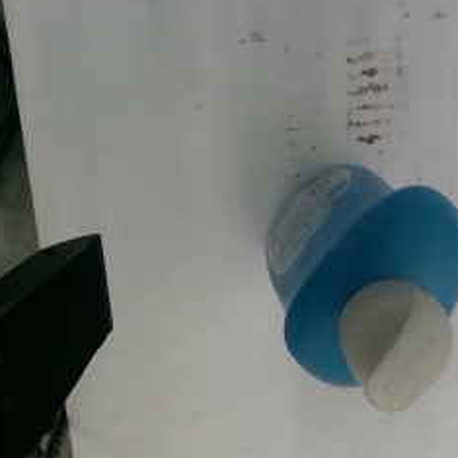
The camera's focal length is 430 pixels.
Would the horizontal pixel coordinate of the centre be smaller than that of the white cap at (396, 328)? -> yes
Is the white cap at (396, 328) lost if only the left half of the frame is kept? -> yes
